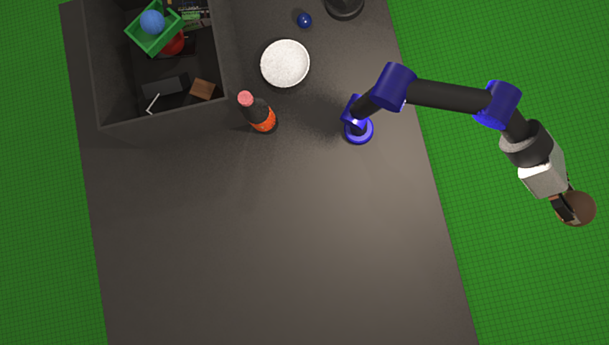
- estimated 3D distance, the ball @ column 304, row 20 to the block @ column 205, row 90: 1.0 feet
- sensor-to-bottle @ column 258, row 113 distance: 3.6 feet
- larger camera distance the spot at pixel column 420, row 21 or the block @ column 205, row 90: the spot at pixel column 420, row 21
